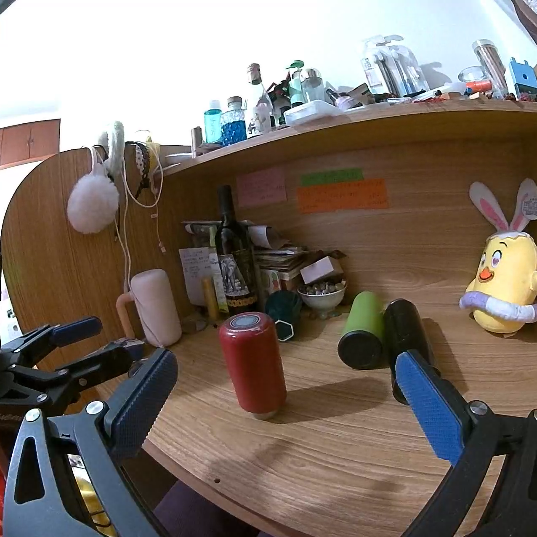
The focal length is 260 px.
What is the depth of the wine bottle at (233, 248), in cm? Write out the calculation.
Physical size ≈ 6.9 cm
Opposite edges: (217, 252), (251, 245)
Size in pixels = √((251 - 217)² + (252 - 245)²) = 35 px
Depth = focal length · physical size / size in pixels = 260 · 6.9 / 35 = 51.3 cm
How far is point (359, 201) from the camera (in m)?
0.53
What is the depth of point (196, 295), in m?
0.63
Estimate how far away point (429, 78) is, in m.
0.36
